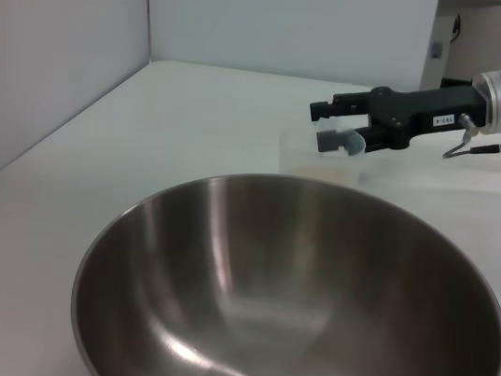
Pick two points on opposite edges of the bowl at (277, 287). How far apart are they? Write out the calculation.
Real size ≈ 21.5 cm
Opposite edges: (76, 278), (482, 278)
Apparent size = 482 − 76 = 406 px
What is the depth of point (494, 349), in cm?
27.5
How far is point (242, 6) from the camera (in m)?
0.802
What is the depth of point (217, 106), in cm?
73.0
